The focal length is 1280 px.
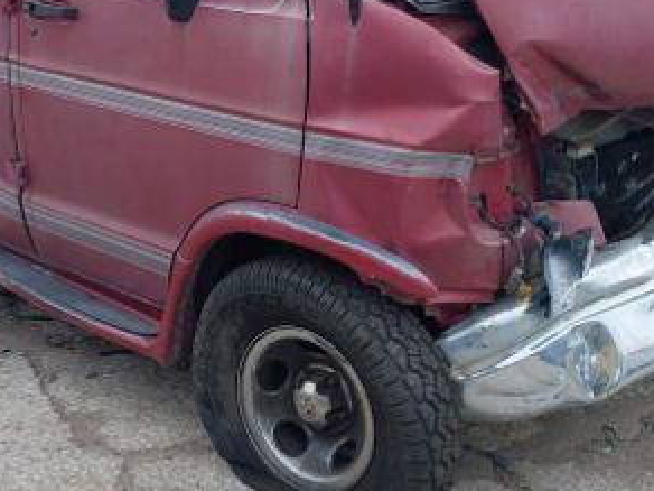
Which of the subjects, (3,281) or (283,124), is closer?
(283,124)

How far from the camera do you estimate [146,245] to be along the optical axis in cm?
394

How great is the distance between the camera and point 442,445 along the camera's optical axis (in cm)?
336

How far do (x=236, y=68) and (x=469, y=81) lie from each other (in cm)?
73

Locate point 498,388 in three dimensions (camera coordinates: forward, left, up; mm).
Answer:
(3316, -432, -361)

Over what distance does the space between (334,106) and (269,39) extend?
286 mm

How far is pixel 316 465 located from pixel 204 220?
2.49ft

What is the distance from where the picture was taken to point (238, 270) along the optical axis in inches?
142

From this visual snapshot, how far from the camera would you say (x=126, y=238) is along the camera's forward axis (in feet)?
13.2

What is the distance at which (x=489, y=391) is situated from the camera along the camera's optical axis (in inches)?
131

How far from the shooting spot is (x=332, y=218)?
131 inches

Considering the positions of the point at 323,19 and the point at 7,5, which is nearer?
the point at 323,19

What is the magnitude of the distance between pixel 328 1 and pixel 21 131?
146 cm

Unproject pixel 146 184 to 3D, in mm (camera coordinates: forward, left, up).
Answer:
(3863, 548, 183)

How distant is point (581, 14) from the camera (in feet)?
10.2

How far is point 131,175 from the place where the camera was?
391 centimetres

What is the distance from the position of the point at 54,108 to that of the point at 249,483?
1332 mm

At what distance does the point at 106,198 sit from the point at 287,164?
88cm

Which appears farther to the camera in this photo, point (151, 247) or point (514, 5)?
point (151, 247)

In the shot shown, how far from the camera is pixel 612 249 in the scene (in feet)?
11.5

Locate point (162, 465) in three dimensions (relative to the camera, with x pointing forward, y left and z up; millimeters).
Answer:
(3968, 507, -673)
